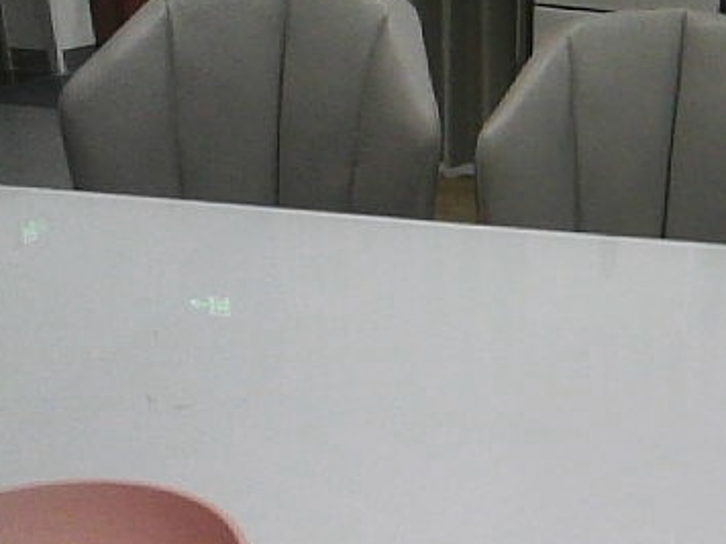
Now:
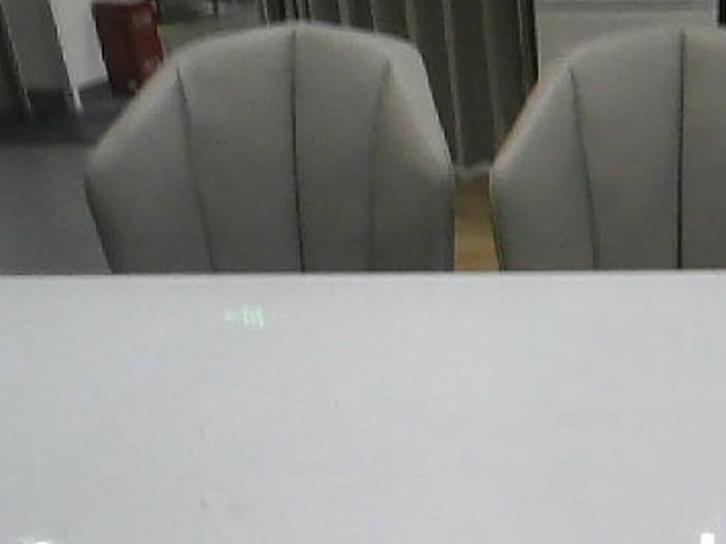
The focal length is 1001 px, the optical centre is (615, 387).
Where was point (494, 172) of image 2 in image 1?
[482, 140]
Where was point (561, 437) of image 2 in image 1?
[532, 371]
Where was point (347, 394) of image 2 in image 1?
[312, 313]
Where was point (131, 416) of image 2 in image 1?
[80, 313]
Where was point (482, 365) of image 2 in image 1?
[455, 301]
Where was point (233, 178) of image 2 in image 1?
[213, 120]
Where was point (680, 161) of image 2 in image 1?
[671, 147]
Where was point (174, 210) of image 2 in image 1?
[148, 146]
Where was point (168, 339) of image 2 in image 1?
[128, 248]
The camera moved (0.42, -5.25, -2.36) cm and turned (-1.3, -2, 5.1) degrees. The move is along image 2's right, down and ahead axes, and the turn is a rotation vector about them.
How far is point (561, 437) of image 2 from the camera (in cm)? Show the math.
Match in image 1: (532, 371)
Lens distortion: small
With the camera's turn undone = (532, 371) rotated by (1.3, 2, -5.1) degrees = (565, 354)
Disparity in y = 354 - 437 = -83 px
Pixels from centre = 354 - 387 = -33 px
Depth = (focal length × move down - pixels from centre × move ahead) / disparity = (1001 × (-5.25) - (-33) × (-2.36)) / (-83) = (-5255.25 - 77.88) / (-83) = -5333.13 / (-83) = 64.3 cm
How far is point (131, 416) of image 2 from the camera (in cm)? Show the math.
Match in image 1: (80, 313)
Lens distortion: small
With the camera's turn undone = (80, 313) rotated by (1.3, 2, -5.1) degrees = (118, 337)
Disparity in y = 337 - 416 = -79 px
Pixels from centre = 337 - 387 = -50 px
Depth = (focal length × move down - pixels from centre × move ahead) / disparity = (1001 × (-5.25) - (-50) × (-2.36)) / (-79) = (-5255.25 - 118) / (-79) = -5373.25 / (-79) = 68.0 cm
